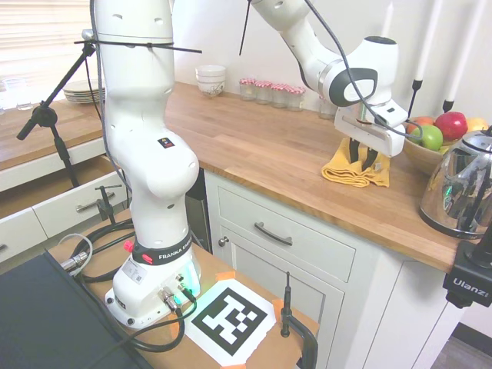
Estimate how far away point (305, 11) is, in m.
0.52
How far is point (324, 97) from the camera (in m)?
0.67
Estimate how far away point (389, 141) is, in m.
0.70
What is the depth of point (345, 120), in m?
0.80
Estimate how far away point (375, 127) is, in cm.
71.0
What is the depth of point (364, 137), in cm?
76.7
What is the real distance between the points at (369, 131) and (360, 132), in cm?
2.8
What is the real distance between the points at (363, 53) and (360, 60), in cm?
1.6
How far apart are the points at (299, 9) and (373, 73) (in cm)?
22.0
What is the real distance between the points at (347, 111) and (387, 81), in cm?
14.3
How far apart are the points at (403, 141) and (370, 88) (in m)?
0.16
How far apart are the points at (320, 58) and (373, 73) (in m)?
0.13
